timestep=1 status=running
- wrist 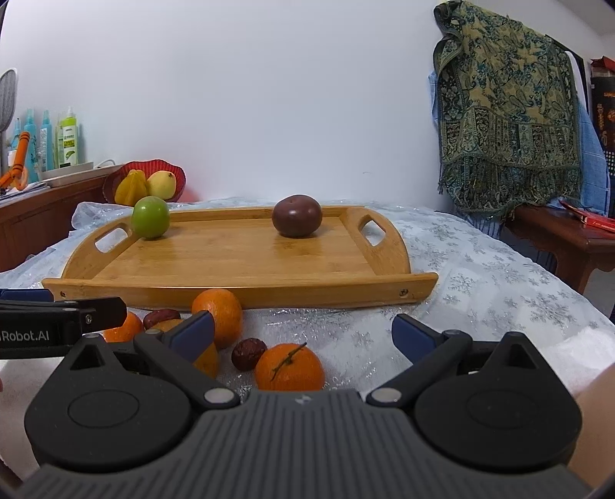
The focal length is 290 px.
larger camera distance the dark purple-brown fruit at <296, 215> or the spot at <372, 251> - The dark purple-brown fruit at <296, 215>.
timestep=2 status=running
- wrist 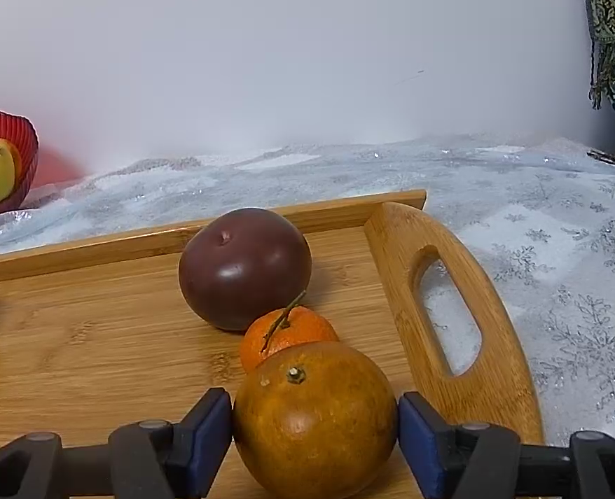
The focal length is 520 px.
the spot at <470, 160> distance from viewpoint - 469 mm.
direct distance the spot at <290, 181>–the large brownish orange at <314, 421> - 352 mm.
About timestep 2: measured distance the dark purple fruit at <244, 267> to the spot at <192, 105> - 456 mm.
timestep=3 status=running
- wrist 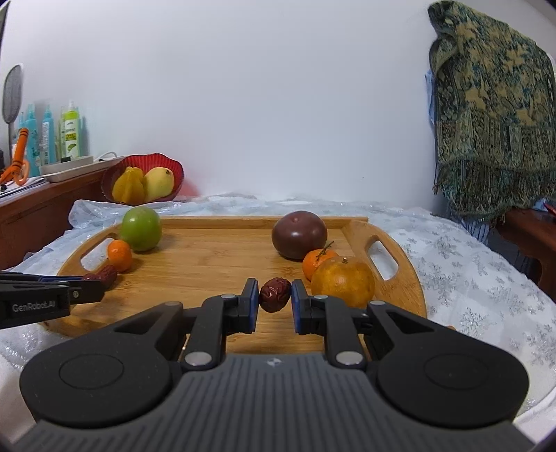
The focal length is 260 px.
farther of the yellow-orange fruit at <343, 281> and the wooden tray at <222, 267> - The wooden tray.
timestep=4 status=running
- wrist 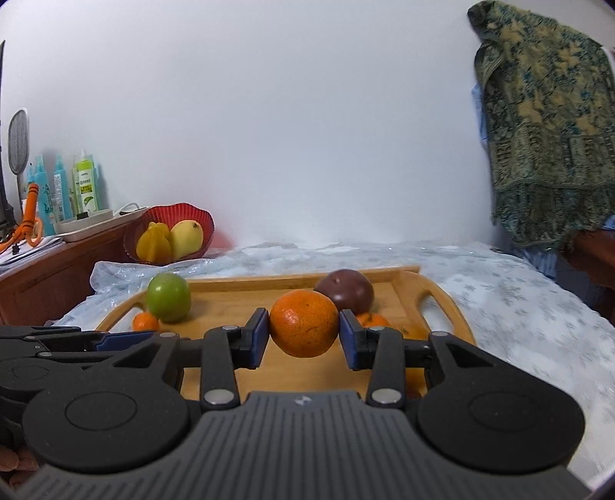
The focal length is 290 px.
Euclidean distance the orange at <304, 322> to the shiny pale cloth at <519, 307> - 305 mm.
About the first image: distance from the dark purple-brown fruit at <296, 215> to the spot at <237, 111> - 510 mm.
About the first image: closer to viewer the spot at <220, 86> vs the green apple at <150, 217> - The green apple at <150, 217>.
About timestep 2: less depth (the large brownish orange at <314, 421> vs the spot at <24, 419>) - The large brownish orange at <314, 421>.
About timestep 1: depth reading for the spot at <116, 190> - 524 mm.
